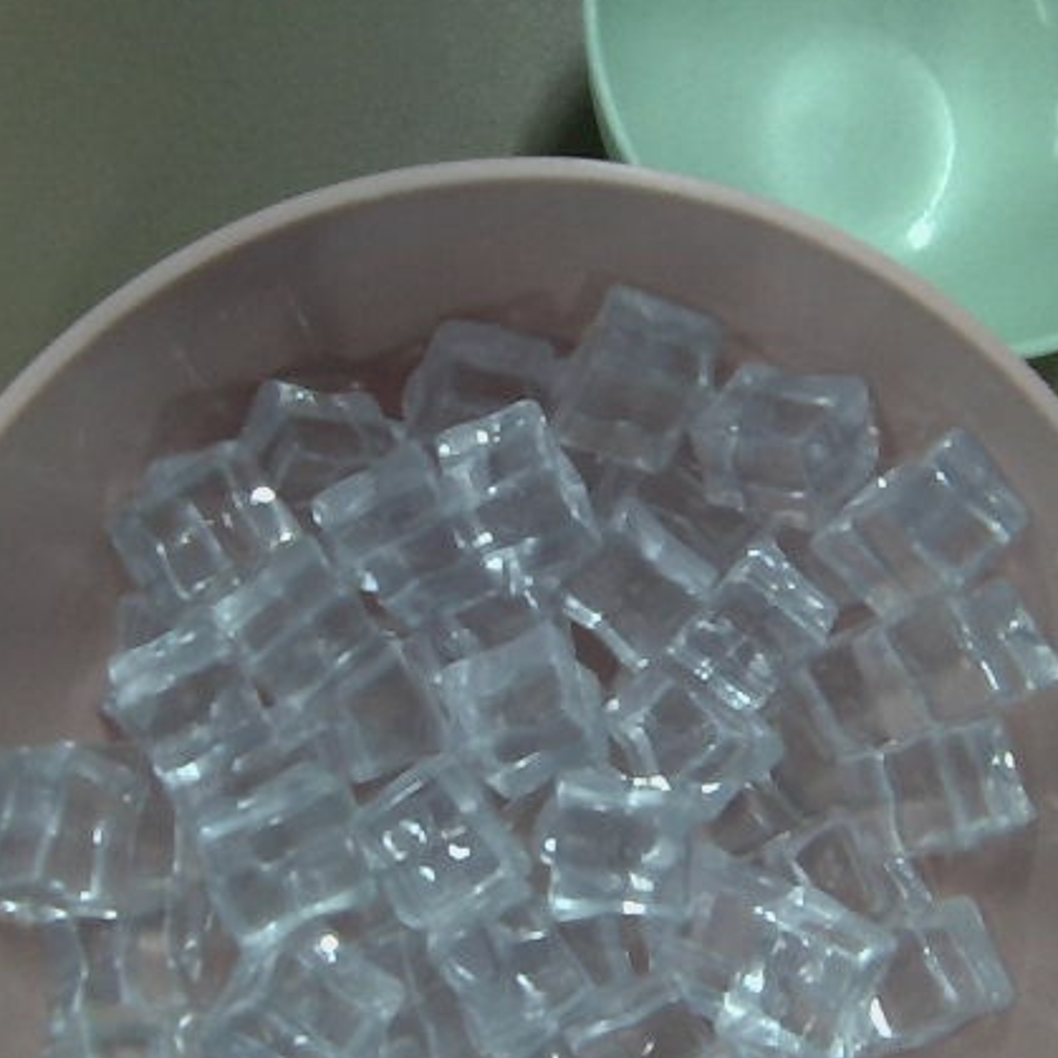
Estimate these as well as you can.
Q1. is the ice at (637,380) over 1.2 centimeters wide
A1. yes

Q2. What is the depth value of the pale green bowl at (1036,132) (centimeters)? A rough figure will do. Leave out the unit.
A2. 26

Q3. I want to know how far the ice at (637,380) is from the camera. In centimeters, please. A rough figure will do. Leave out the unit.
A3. 20

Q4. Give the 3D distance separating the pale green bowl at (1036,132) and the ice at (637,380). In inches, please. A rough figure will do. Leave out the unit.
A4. 5

